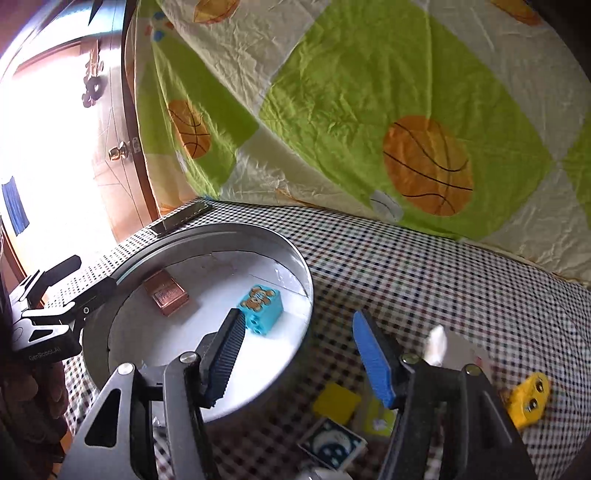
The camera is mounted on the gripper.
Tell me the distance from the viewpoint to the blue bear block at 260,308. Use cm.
Depth: 21.1 centimeters.
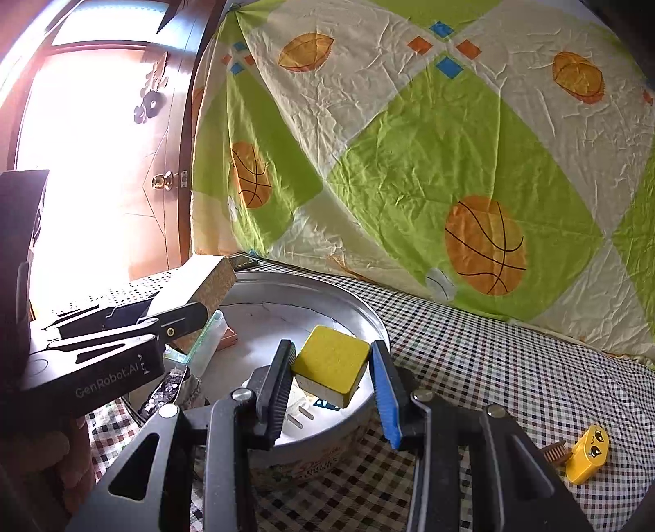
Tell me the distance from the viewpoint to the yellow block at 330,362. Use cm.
Depth: 10.6 centimeters.
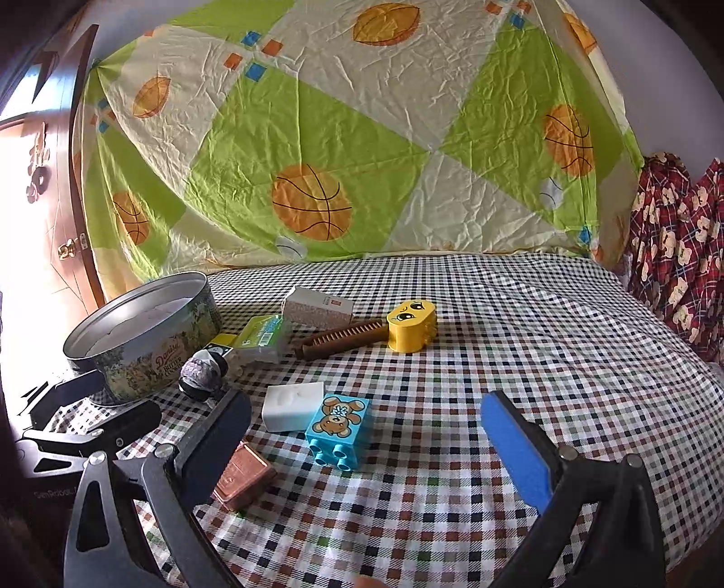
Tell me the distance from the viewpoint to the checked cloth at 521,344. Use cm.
Depth: 25.4 centimeters.
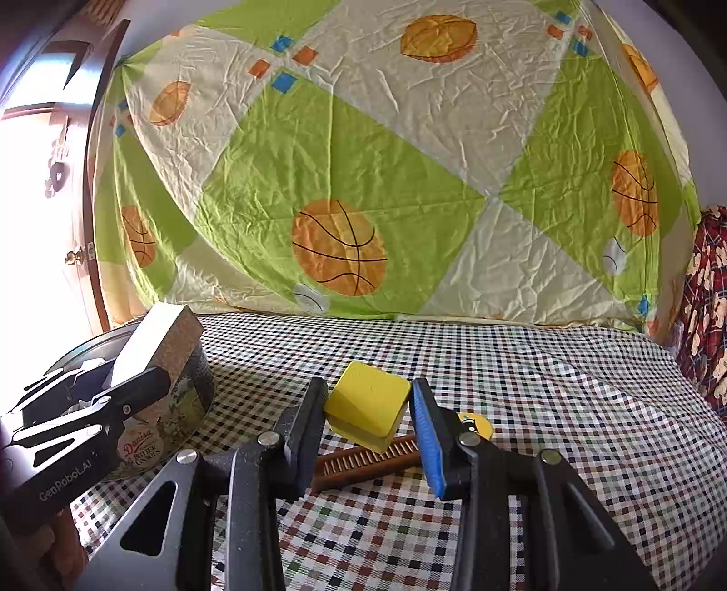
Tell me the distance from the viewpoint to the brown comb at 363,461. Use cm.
Depth: 18.8 centimeters.
